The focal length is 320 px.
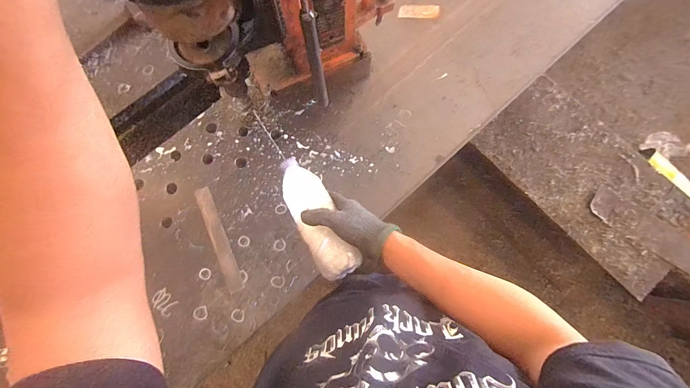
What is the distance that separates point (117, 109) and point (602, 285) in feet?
5.927

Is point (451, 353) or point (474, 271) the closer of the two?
point (451, 353)

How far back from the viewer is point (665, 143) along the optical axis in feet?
4.684

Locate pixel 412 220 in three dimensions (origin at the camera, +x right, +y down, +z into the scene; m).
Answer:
(0.311, 0.120, 1.453)

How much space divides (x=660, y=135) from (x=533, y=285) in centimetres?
91.2

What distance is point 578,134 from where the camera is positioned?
1105 millimetres

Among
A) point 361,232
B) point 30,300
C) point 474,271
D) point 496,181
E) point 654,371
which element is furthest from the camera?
point 496,181

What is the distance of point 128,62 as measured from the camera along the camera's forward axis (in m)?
0.740

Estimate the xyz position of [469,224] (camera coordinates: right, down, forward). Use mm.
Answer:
(573, 139, 1457)

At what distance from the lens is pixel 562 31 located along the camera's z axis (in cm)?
73.7

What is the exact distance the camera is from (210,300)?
635mm

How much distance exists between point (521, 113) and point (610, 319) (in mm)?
978

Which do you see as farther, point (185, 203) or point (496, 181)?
point (496, 181)

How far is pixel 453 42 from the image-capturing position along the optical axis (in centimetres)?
75.5

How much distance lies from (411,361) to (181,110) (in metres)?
1.156

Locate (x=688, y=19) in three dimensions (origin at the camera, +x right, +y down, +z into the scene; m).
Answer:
(1.786, -0.907, 1.633)

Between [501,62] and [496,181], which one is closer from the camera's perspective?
[501,62]

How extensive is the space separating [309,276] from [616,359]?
0.484 meters

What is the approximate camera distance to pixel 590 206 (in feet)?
3.435

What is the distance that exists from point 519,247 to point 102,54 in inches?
63.37

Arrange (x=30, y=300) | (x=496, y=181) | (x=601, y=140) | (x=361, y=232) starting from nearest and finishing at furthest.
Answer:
(x=30, y=300)
(x=361, y=232)
(x=601, y=140)
(x=496, y=181)

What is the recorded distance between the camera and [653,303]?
4.309 feet

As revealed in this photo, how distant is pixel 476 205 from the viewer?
1.446m
